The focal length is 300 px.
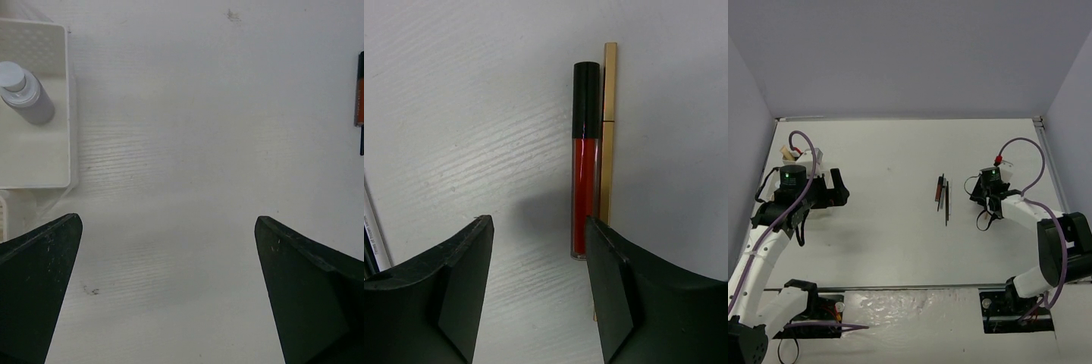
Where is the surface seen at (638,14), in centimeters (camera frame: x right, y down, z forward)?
(4.7, -8.5, 15.2)

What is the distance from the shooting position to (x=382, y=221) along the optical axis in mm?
185

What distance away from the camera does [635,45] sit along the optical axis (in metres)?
0.154

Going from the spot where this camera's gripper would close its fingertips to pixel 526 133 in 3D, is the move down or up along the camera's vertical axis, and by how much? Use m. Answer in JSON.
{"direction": "up", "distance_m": 0.047}

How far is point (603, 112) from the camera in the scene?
156mm

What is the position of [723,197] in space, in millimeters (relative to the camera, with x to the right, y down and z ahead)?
(93, 8, 157)

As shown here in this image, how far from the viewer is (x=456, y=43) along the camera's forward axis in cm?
16.5

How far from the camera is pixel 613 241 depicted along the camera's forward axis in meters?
0.105

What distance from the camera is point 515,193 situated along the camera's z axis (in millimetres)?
171

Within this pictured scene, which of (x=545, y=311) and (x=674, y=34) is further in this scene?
(x=545, y=311)

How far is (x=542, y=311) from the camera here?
7.01 inches

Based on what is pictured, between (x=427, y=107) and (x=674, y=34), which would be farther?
(x=427, y=107)

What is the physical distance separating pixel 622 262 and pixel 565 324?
0.362 ft

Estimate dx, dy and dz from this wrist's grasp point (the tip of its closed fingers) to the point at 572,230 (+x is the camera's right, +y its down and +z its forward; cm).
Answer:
(1.9, 0.6, 1.5)

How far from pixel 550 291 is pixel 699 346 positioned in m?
0.135

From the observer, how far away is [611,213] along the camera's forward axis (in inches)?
6.51

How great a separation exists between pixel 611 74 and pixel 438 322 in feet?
0.444

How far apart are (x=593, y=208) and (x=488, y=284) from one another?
0.080m

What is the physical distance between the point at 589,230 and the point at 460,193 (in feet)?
0.273

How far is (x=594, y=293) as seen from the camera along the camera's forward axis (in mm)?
123

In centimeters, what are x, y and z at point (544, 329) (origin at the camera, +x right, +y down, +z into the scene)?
(-0.1, 8.9, 17.9)

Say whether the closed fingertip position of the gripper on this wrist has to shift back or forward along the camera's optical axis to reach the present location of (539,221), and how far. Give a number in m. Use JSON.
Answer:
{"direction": "forward", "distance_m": 0.023}

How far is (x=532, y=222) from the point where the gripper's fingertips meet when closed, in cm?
2.4

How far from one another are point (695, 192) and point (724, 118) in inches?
1.57
